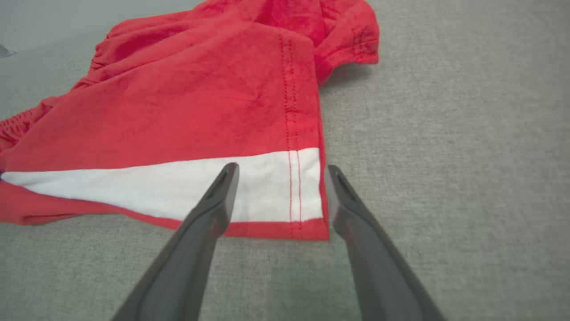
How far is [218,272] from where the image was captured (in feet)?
0.380

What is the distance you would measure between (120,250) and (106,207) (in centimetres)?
3.1

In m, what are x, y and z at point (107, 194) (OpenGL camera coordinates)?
(-0.114, -0.024, -0.138)

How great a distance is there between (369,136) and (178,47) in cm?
15.2

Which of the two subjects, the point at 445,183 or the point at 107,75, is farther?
the point at 107,75

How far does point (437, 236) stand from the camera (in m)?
0.106

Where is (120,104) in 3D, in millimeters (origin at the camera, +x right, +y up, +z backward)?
(-114, 37, -149)

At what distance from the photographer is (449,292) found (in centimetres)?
9.6

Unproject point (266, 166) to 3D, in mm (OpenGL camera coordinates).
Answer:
(-10, -5, -129)

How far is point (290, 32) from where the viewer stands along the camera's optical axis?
133 millimetres

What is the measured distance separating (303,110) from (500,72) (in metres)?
0.142

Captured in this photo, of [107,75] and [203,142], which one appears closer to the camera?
[203,142]

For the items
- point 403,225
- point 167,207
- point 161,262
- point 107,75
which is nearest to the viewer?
point 161,262

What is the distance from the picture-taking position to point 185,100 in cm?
14.2

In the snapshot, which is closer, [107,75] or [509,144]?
[509,144]

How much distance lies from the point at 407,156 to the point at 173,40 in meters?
0.188

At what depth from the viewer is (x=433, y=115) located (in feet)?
0.444

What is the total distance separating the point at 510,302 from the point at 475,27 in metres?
0.195

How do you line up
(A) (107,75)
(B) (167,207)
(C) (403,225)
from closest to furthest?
(C) (403,225) → (B) (167,207) → (A) (107,75)

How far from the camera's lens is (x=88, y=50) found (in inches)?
10.58

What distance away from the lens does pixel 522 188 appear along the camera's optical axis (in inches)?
4.30

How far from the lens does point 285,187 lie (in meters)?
0.123

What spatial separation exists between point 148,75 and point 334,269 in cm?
16.7
